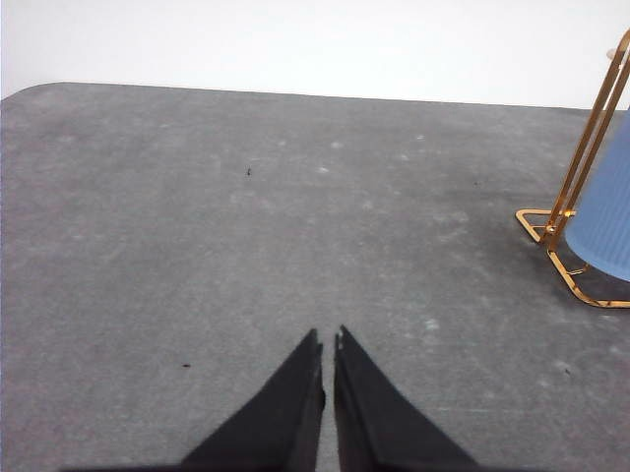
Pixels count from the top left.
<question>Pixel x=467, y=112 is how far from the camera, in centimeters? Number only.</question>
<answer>67.3</answer>
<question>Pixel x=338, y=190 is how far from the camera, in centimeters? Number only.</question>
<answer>43.8</answer>
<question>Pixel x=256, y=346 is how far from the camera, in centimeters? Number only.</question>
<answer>26.5</answer>
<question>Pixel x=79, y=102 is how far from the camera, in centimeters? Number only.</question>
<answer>61.0</answer>
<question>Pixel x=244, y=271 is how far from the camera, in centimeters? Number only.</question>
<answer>32.3</answer>
